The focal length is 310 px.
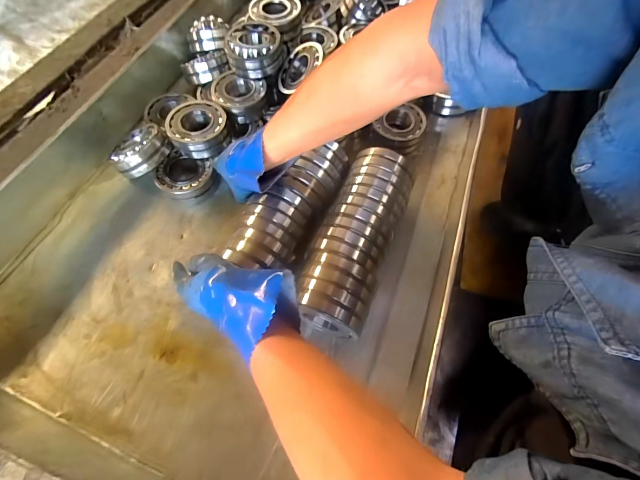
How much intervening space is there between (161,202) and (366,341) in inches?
18.31

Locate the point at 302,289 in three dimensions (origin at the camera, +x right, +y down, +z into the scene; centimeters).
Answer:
(-2.3, 6.7, 42.0)

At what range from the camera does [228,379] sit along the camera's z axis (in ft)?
1.52

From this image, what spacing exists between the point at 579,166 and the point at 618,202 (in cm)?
4.0

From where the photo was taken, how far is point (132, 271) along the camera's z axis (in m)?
0.55

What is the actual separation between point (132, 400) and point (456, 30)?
1.912 feet

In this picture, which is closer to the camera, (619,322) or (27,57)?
(619,322)

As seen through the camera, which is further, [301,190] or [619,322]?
[301,190]

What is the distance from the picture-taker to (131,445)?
42.1 centimetres

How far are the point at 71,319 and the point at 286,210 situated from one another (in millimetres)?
402

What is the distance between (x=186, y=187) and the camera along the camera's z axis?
23.21 inches

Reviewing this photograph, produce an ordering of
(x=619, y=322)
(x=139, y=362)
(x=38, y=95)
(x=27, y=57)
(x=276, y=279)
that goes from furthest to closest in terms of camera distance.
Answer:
(x=27, y=57) → (x=38, y=95) → (x=139, y=362) → (x=276, y=279) → (x=619, y=322)

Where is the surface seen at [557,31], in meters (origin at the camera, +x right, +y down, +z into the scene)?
(0.148, -0.130, 0.191)

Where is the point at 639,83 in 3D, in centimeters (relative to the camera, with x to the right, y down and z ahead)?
(17.7, -8.7, 17.0)

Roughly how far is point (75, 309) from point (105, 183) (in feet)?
0.82

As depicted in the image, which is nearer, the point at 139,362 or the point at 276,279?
the point at 276,279

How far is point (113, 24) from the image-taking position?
2.994 feet

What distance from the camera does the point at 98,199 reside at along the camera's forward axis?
0.60 m

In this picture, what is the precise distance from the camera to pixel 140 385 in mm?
461

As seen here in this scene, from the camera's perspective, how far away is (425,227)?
58.9 centimetres

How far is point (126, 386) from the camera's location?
460 mm

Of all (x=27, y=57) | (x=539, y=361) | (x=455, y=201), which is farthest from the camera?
(x=27, y=57)

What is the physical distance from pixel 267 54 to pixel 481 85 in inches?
21.00
